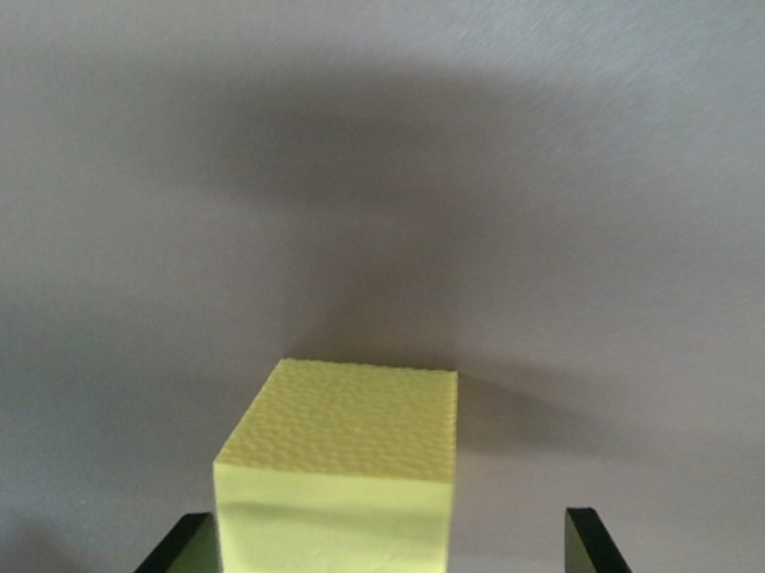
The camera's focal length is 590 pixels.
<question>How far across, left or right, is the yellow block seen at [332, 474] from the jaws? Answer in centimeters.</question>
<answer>left: 1.3 cm</answer>
